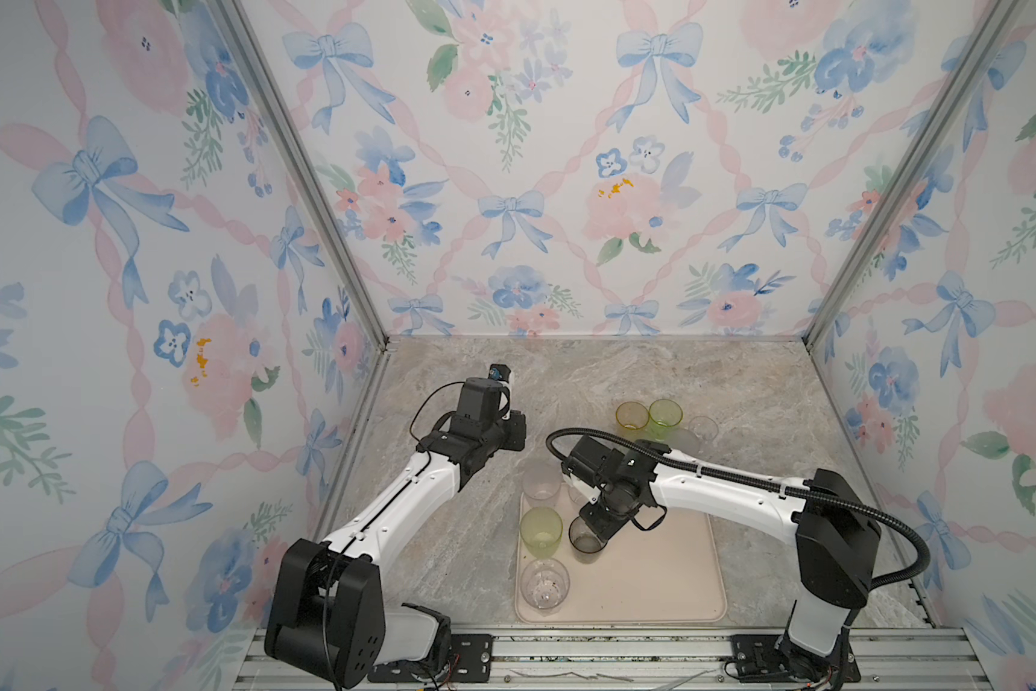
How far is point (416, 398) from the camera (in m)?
1.118
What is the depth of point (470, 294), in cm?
117.6
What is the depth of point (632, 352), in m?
1.228
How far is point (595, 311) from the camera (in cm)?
122.2
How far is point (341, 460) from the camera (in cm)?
105.7
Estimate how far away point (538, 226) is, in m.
1.033
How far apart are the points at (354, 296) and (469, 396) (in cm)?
65.3
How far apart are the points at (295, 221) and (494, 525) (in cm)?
74.6
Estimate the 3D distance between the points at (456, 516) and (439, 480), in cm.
39.9
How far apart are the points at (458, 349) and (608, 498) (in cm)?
69.8
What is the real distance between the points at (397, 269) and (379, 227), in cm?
11.7
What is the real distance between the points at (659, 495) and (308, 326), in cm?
82.9
